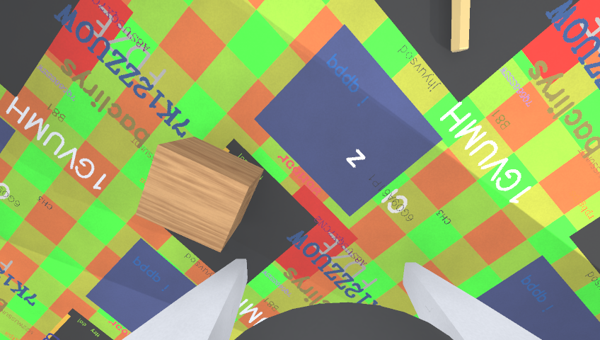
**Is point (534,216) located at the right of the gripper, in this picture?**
yes

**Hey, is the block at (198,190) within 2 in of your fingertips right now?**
no

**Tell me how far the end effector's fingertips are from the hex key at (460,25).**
~5 in

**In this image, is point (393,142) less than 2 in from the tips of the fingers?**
no

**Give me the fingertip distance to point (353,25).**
~5 in

